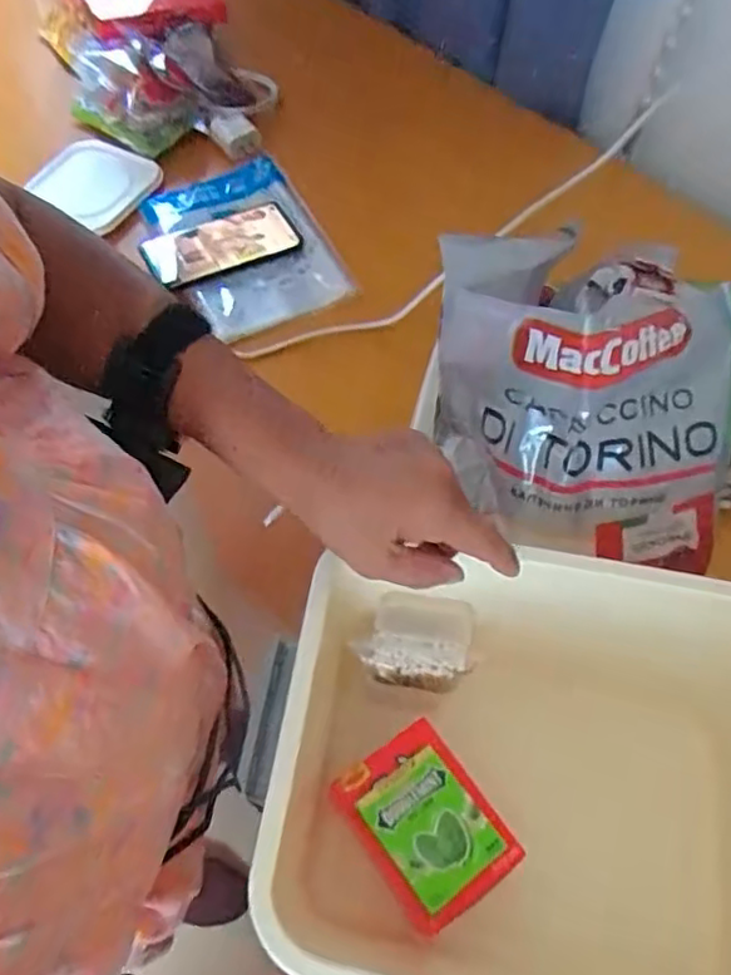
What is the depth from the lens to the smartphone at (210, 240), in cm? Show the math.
Opposite edges: (149, 269), (291, 221)
Real size parallel to the image plane ~ 15.3 cm
Size in pixels = sqrt((291 - 149)**2 + (269 - 221)**2) = 150 px
Focal length ~ 730 px
Depth = focal length * real size / size in pixels = 730 * 15.3 / 150 = 74.5 cm
